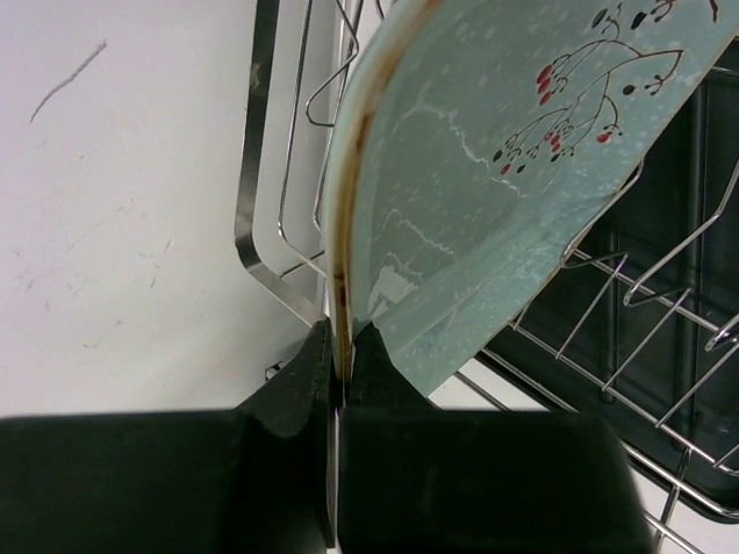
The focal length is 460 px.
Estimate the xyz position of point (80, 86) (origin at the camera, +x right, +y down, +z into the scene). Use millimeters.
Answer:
(-208, -137, 327)

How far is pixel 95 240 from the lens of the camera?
1.253ft

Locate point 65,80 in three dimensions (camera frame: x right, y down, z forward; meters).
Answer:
(-0.214, -0.138, 0.320)

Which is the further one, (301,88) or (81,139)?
(301,88)

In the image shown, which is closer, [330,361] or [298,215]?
[330,361]

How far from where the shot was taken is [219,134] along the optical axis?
0.42 m

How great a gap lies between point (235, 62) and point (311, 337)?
1.176 feet

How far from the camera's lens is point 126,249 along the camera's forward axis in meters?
0.41

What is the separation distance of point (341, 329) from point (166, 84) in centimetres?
34.6

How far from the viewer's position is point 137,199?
395 mm

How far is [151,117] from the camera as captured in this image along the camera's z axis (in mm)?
374

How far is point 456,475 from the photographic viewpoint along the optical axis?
31mm

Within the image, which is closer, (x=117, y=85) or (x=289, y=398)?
(x=289, y=398)

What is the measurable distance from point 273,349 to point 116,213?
11.12 inches

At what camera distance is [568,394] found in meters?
0.28

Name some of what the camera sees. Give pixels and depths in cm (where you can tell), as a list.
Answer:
- black drip tray (695, 173): 21.7 cm
- mint-green plate (509, 195)
- white table (126, 208): 39.0 cm
- dish rack (648, 336)

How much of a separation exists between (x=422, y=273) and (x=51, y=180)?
1.050 feet

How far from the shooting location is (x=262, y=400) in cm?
8.5
